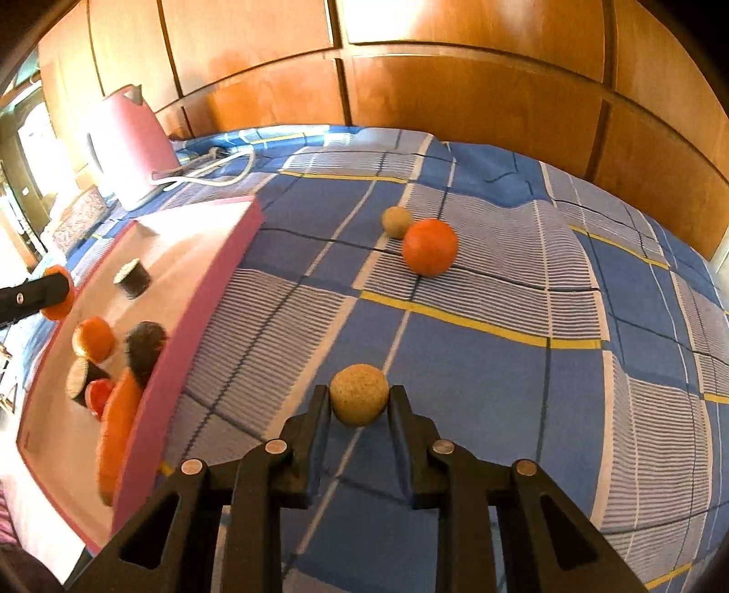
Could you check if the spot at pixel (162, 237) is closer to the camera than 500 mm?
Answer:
Yes.
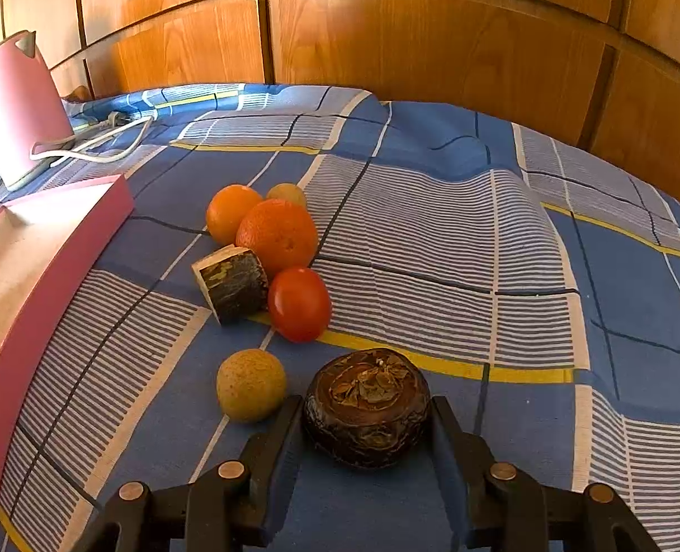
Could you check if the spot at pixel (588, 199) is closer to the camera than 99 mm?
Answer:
No.
